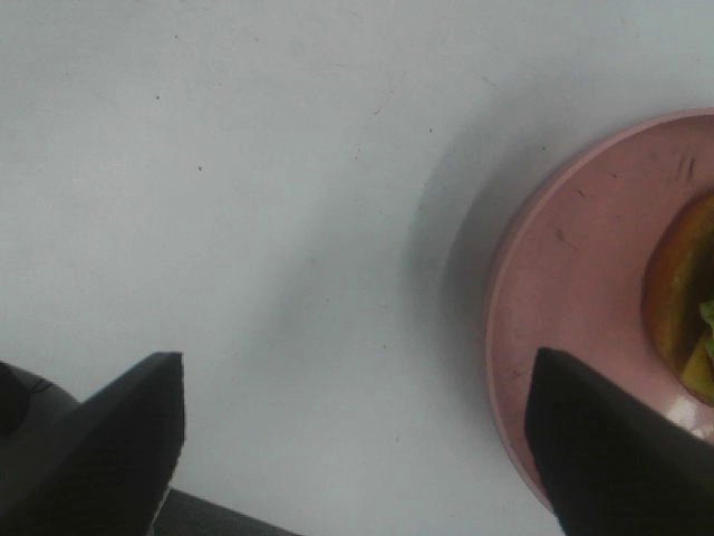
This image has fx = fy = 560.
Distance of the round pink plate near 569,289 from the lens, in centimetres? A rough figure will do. 27 centimetres
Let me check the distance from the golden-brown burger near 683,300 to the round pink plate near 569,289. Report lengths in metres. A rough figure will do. 0.05 metres
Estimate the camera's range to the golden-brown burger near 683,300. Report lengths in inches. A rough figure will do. 9 inches
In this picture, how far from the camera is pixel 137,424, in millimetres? 95 millimetres
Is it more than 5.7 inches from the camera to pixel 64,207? Yep
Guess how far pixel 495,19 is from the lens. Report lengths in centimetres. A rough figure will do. 26 centimetres
